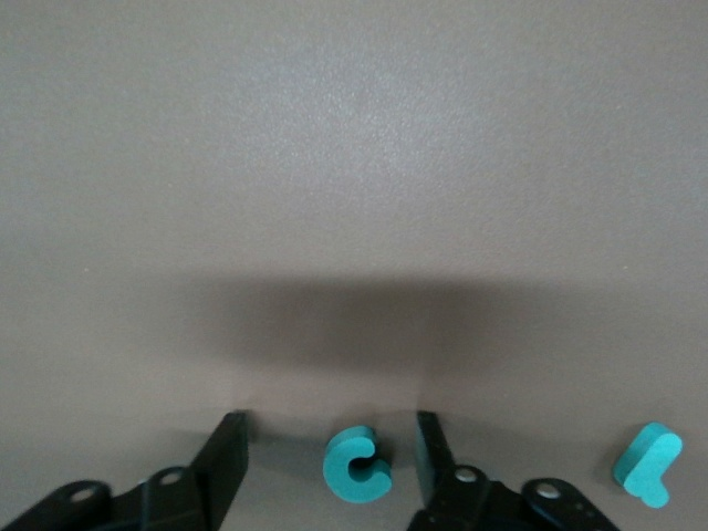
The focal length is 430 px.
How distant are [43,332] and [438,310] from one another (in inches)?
5.58

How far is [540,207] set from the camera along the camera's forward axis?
14.1cm

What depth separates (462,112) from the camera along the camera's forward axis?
0.453 feet

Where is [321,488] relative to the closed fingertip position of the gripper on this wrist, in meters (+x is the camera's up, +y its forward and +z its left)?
(-0.018, -0.007, 0.003)

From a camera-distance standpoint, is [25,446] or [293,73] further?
[25,446]

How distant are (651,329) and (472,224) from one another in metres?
0.071

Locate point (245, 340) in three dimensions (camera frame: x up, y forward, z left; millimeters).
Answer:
(-25, 151, 40)

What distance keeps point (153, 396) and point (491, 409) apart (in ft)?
0.400

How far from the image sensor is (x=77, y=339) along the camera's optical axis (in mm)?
154

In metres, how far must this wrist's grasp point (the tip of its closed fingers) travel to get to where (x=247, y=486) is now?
0.036

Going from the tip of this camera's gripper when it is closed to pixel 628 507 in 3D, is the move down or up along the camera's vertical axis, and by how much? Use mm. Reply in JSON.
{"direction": "down", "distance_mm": 23}

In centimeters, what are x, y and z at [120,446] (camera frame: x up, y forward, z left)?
(-6.6, 15.8, 8.8)

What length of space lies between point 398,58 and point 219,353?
11.7cm

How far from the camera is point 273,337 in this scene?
150mm

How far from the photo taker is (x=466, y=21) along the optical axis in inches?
5.29

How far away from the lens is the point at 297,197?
14.4 centimetres

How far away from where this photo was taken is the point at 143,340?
15.3 cm

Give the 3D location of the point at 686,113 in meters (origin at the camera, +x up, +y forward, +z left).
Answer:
(0.050, 0.135, -0.104)

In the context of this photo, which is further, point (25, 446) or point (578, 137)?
point (25, 446)

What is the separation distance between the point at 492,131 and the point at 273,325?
98mm

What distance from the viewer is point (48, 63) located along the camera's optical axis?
0.142m

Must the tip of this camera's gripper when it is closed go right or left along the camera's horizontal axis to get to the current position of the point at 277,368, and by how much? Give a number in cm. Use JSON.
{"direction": "left", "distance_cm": 1.8}

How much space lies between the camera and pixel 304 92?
0.458 feet

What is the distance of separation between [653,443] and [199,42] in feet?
0.659
